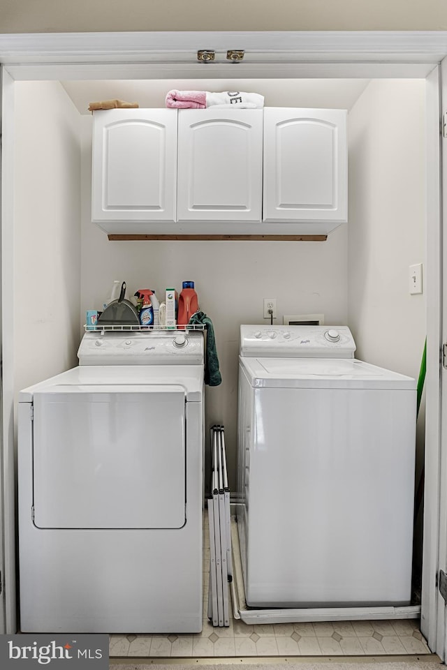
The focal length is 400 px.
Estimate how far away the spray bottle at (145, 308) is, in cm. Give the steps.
Edge pixels: (143, 289), (144, 326)
True size ≈ 22.1 cm
Size in pixels = √((144 − 143)² + (326 − 289)²) = 37 px
Depth = focal length × true size / size in pixels = 400 × 22.1 / 37 = 238.9 cm
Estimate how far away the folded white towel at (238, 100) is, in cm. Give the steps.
Edge pixels: (205, 99), (264, 100)
True size ≈ 31.8 cm
Size in pixels = √((264 − 205)² + (100 − 99)²) = 59 px
Depth = focal length × true size / size in pixels = 400 × 31.8 / 59 = 215.6 cm
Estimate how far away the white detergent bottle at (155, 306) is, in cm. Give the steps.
Edge pixels: (153, 290), (157, 327)
True size ≈ 22.4 cm
Size in pixels = √((157 − 153)² + (327 − 290)²) = 37 px
Depth = focal length × true size / size in pixels = 400 × 22.4 / 37 = 242.2 cm
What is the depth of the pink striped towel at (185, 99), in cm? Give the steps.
Edge pixels: (165, 99), (206, 99)
True size ≈ 21.9 cm
Size in pixels = 206 − 165 = 41 px
Depth = focal length × true size / size in pixels = 400 × 21.9 / 41 = 213.7 cm
